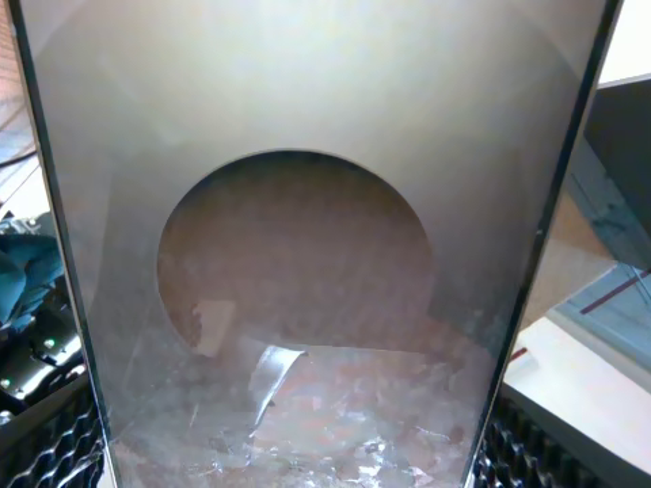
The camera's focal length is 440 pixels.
What's the distance between the surface at (126, 229) and the surface at (602, 369)?
263.0 cm
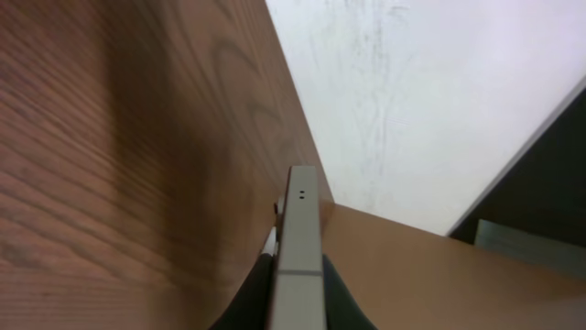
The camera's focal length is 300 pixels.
What's the distance between the surface at (567, 281) and the surface at (121, 203)?
101.7 cm
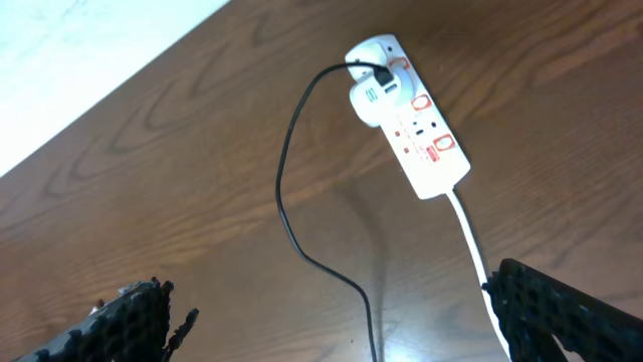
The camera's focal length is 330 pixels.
What's the distance between the surface at (354, 23) and the surface at (36, 144)?
66.7 cm
